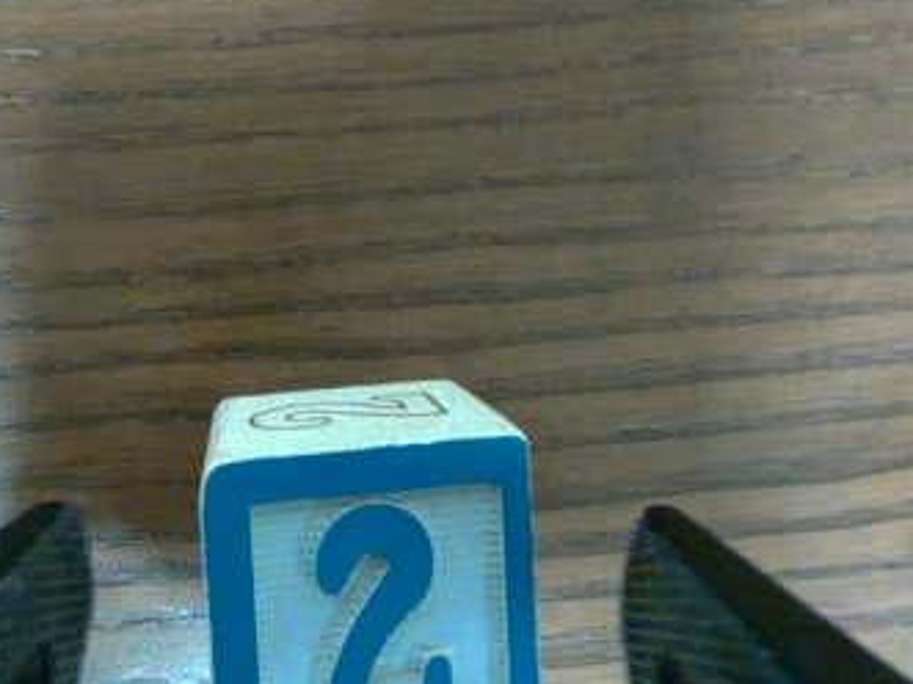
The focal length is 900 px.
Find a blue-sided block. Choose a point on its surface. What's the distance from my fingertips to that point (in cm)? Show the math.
Where the fingertips would meet: at (339, 554), depth ≈ 9.5 cm
Blue-sided block: at (370, 478), depth ≈ 7.8 cm
Ahead = object depth - fingertip depth = 7.8 - 9.5 = -1.7 cm
Right of the fingertips ≈ 0.3 cm
Down from the fingertips ≈ -1.3 cm
Distance = √(ahead² + right² + down²) = √((-1.7)² + 0.3² + (-1.3)²) = 2.2 cm
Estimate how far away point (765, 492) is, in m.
0.116
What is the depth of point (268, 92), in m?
0.108
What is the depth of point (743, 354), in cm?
11.5
